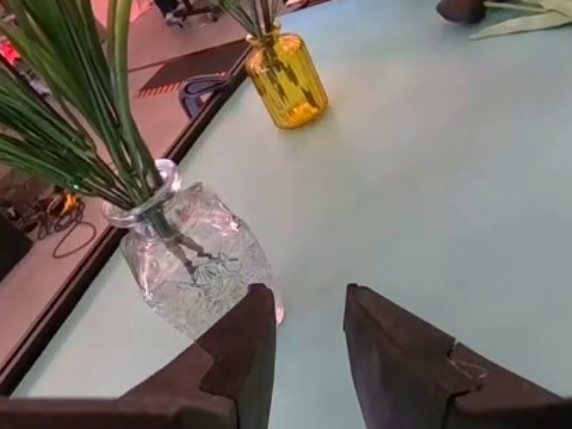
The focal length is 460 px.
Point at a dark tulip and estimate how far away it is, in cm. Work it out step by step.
Location: (460, 7)
Edges: (438, 5), (482, 5)
Apparent size = 482 − 438 = 44 px
Actual size ≈ 4.2 cm
Depth = focal length × actual size ÷ apparent size = 460 × 4.2 ÷ 44 = 43.9 cm
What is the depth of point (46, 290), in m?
2.131
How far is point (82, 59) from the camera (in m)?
0.178
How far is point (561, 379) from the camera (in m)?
0.204
